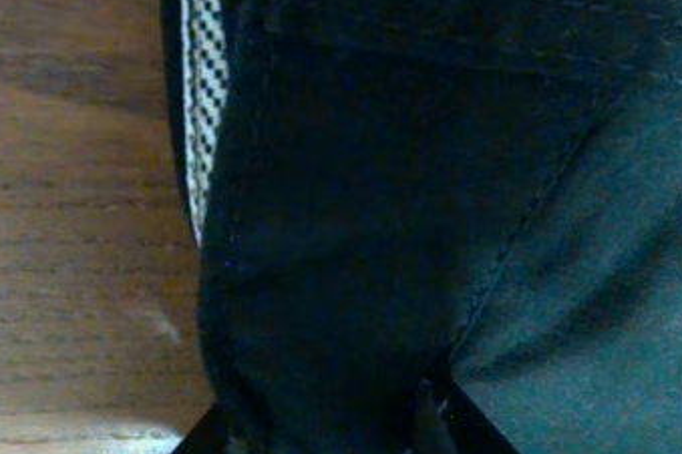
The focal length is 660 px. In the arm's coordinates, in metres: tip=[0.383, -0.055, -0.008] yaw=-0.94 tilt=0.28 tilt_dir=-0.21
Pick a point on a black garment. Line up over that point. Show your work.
Black garment: pixel (594, 185)
Where the gripper would land: (336, 411)
Error right in the image ≈ 0.039 m
Error up in the image ≈ 0.032 m
Image right, in the arm's axes = (cos(yaw), sin(yaw)) = (cos(-0.94), sin(-0.94)) = (0.590, -0.808)
Image up, in the arm's axes = (-sin(yaw), cos(yaw)) = (0.808, 0.590)
Move = error right * image right + error up * image up = 0.039 * (0.590, -0.808) + 0.032 * (0.808, 0.590) = (0.049, -0.013) m
New position = tip + move = (0.383, -0.055) + (0.049, -0.013) = (0.432, -0.068) m
Length of the move = sqrt(0.049^2 + (-0.013)^2) = 0.051 m
Lined up already (within 0.02 m)? 0.051 >= 0.02, so no
